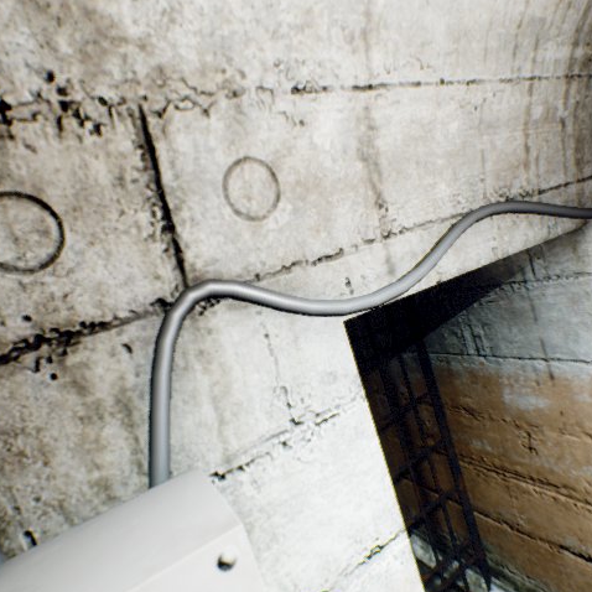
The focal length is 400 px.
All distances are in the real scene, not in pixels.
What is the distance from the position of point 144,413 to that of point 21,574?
257mm

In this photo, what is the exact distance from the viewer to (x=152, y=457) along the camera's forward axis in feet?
2.16

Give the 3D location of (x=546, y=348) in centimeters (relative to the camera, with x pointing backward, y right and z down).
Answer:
(-164, 105, 22)

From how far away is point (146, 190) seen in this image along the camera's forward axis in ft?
2.22

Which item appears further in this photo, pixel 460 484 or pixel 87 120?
pixel 460 484

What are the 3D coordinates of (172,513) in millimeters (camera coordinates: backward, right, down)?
(-542, -171, 302)

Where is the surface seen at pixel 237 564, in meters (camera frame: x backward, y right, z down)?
(-0.46, -0.07, 0.32)

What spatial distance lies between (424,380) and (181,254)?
6.56ft

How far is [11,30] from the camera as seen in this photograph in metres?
0.54

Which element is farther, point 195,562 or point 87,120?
point 87,120

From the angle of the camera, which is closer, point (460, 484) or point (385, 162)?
point (385, 162)

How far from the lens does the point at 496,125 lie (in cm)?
109

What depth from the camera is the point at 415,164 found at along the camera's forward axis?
963mm

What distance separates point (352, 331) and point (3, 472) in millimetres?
2431

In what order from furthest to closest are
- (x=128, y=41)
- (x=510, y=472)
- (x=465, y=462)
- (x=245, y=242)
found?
(x=465, y=462) > (x=510, y=472) > (x=245, y=242) > (x=128, y=41)

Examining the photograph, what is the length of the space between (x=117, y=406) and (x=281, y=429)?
12.4 inches

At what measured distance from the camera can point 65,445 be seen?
64 cm

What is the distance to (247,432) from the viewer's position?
77 cm

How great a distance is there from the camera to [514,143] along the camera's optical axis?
1.14 m

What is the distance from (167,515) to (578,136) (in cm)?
157

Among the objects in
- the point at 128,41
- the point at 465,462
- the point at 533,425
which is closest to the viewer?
the point at 128,41

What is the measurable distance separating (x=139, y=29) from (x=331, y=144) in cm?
39

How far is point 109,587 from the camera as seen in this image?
42 centimetres
